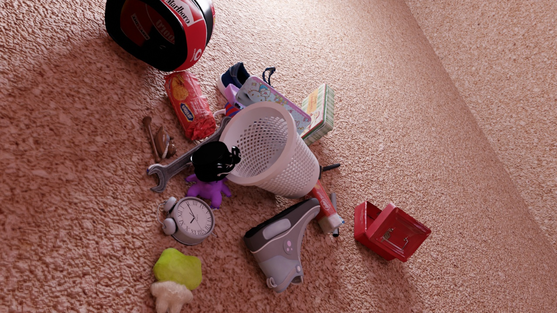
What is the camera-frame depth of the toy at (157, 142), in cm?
85.3
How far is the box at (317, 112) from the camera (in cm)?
124.0
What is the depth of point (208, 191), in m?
0.834
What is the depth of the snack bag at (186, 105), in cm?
93.8
